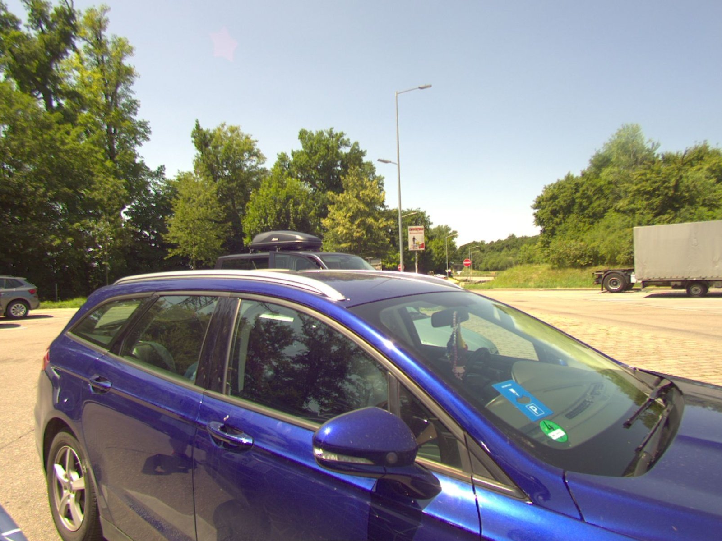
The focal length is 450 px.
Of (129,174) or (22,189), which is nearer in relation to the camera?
(22,189)

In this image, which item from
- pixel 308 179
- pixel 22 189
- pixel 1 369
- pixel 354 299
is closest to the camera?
pixel 354 299

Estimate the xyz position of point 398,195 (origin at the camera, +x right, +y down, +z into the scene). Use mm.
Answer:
(2193, -4381, 27270)

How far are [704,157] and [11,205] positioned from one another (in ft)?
171

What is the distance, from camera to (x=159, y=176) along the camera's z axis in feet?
137

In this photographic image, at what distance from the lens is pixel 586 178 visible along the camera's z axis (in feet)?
166

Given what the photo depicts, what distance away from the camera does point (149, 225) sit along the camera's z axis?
36.4 meters

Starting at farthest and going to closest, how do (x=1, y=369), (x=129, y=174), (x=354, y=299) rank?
(x=129, y=174) → (x=1, y=369) → (x=354, y=299)

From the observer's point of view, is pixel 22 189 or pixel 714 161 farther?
pixel 714 161

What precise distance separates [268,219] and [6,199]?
639 inches

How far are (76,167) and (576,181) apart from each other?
4834 centimetres

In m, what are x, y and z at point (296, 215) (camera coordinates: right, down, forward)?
(-5.08, -4.16, 34.91)

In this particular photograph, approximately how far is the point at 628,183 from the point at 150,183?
46234 mm

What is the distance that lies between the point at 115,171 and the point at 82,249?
718 centimetres

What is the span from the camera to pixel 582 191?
46.4 m

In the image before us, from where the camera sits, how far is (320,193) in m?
74.7

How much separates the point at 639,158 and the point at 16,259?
50.5m

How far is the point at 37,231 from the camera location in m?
23.6

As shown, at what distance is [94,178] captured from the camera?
28411 millimetres

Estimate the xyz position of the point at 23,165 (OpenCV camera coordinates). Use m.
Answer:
(-18.98, -5.74, 24.11)

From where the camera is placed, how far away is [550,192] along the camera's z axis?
48.8 m

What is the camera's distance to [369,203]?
83.6 feet

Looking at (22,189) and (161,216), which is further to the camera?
(161,216)
